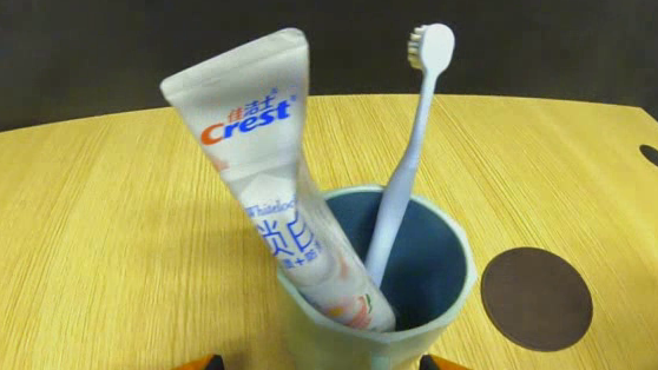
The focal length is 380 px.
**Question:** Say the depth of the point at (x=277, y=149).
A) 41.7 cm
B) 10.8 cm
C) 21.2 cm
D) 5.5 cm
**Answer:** B

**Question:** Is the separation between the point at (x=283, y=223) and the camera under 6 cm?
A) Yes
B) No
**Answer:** B

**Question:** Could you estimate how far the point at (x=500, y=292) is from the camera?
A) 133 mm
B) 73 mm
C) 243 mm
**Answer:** C

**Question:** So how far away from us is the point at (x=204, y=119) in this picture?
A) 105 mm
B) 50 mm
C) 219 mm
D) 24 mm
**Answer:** A

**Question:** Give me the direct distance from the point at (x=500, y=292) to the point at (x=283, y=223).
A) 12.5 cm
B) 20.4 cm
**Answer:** B

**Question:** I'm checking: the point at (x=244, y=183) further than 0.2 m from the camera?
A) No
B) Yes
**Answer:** A

